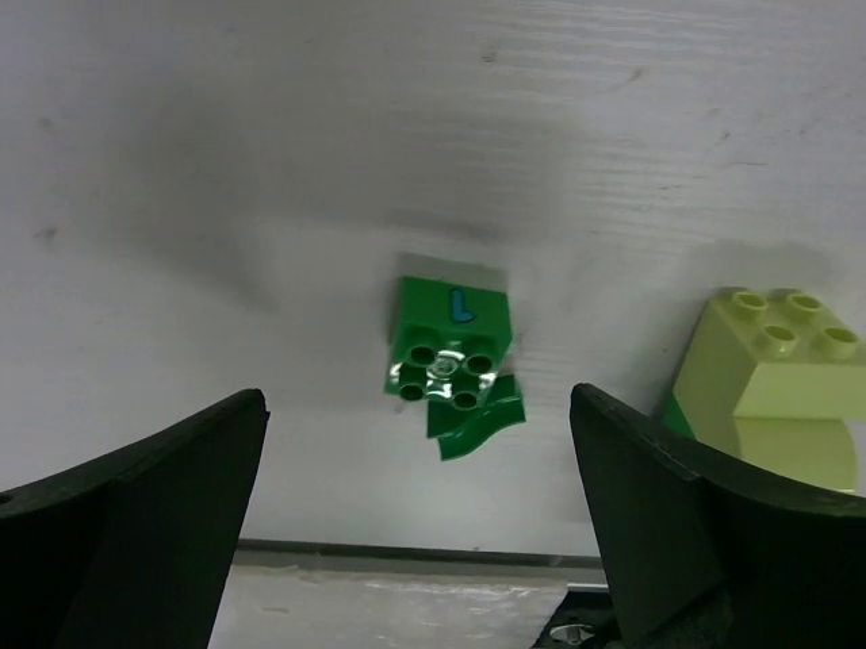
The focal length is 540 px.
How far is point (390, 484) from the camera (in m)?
0.235
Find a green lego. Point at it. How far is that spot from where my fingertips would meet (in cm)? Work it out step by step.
Where the fingertips would meet: at (416, 397), depth ≈ 14.9 cm
Green lego: at (452, 331), depth ≈ 14.4 cm
Ahead = object depth - fingertip depth = 14.4 - 14.9 = -0.5 cm
Right of the fingertips ≈ 1.0 cm
Down from the fingertips ≈ -1.8 cm
Total distance = sqrt(ahead^2 + right^2 + down^2) = sqrt((-0.5)^2 + 1.0^2 + (-1.8)^2) = 2.1 cm
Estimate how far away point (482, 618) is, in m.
0.338
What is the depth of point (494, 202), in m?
0.139
